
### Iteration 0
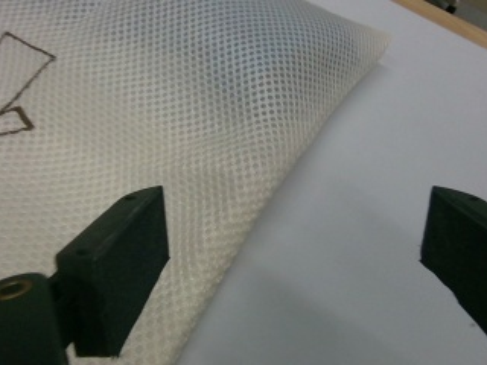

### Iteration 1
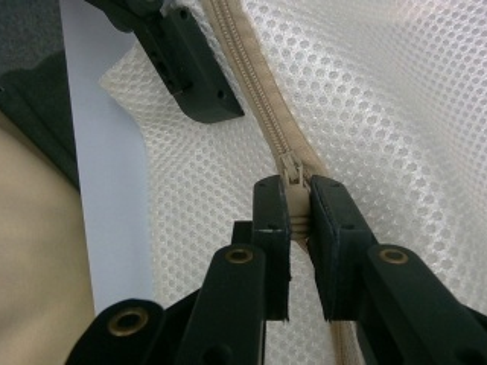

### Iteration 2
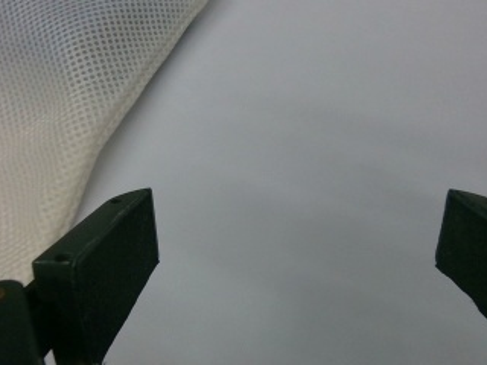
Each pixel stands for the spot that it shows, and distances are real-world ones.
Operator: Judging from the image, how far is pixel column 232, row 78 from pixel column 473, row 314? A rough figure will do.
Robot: ~19 cm
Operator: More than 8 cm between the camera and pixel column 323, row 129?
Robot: yes
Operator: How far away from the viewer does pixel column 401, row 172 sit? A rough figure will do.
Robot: ~17 cm
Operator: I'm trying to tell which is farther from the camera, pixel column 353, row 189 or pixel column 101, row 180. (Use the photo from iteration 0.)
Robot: pixel column 353, row 189
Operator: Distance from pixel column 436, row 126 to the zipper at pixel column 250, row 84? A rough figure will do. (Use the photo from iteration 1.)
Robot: ~9 cm
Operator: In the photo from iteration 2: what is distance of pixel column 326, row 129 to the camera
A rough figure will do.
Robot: ~19 cm
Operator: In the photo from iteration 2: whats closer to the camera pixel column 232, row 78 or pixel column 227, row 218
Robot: pixel column 227, row 218
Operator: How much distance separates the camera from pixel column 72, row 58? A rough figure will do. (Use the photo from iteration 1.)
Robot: ~18 cm
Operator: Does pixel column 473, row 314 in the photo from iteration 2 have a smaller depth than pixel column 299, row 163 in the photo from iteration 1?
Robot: no
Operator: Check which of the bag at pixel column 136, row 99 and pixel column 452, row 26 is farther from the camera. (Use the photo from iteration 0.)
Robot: pixel column 452, row 26
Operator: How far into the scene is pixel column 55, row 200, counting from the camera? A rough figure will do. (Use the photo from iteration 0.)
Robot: ~14 cm
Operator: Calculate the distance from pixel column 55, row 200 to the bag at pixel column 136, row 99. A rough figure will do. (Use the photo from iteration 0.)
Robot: ~6 cm
